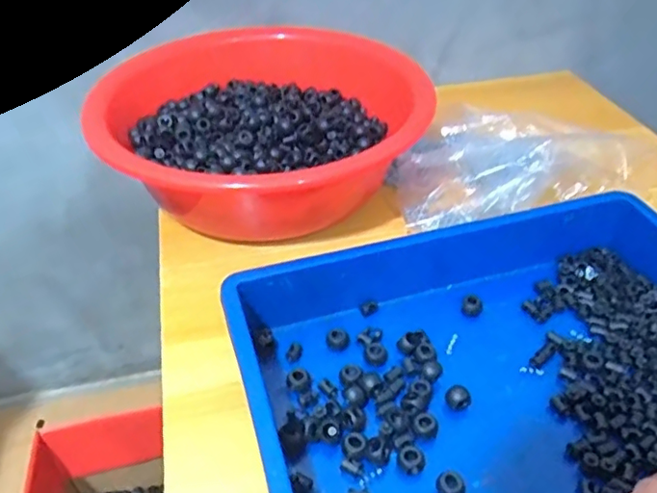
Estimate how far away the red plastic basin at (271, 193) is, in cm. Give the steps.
Edge pixels: (80, 121), (432, 121)
Physical size ≈ 38.3 cm
Size in pixels = 432 - 80 = 352 px
Focal length ≈ 570 px
Distance = focal length * physical size / size in pixels = 570 * 38.3 / 352 = 62.0 cm
